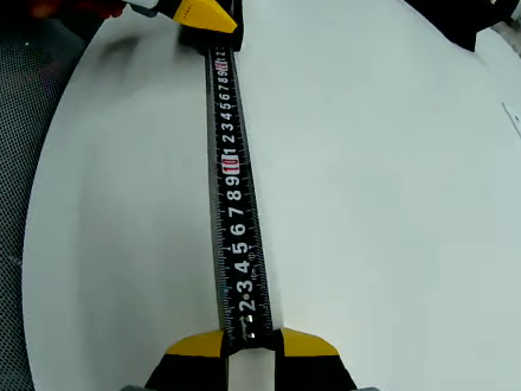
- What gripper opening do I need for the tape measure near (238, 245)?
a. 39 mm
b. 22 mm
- b. 22 mm
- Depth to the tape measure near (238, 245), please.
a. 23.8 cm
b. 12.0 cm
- b. 12.0 cm
